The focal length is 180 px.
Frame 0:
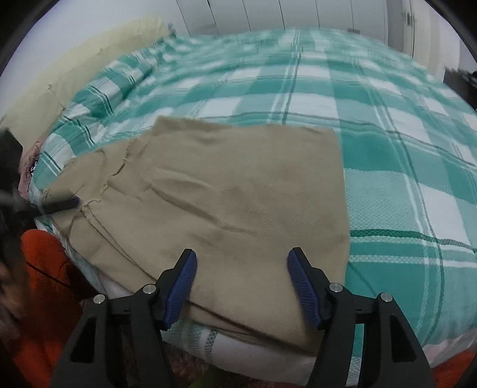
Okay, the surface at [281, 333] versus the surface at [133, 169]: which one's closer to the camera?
The surface at [281, 333].

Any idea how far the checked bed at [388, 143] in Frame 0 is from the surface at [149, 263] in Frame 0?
Around 30.0 cm.

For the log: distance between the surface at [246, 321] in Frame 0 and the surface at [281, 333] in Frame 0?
Around 2.2 cm.

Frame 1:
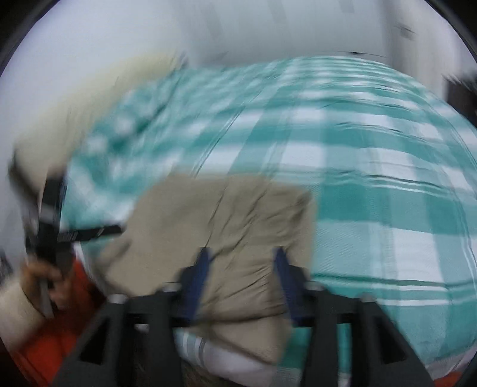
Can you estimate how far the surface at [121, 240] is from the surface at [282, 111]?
Around 46.7 cm.

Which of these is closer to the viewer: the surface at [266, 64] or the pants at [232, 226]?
The pants at [232, 226].

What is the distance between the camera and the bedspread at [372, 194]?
Around 20.7 cm.

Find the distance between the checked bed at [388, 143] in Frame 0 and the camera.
Around 17.3 cm.

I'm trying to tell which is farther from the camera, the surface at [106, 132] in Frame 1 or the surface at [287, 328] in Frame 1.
The surface at [106, 132] in Frame 1.

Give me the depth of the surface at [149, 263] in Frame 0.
Around 13.1 cm.

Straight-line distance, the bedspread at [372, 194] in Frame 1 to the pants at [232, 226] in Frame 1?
Around 19.8 cm.

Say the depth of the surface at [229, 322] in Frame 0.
Around 9.9 cm.

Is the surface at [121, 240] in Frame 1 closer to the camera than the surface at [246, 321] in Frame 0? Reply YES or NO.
NO.

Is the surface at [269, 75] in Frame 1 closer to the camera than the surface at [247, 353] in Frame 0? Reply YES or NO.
NO.

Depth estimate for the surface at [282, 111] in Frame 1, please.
Around 43.1 cm.

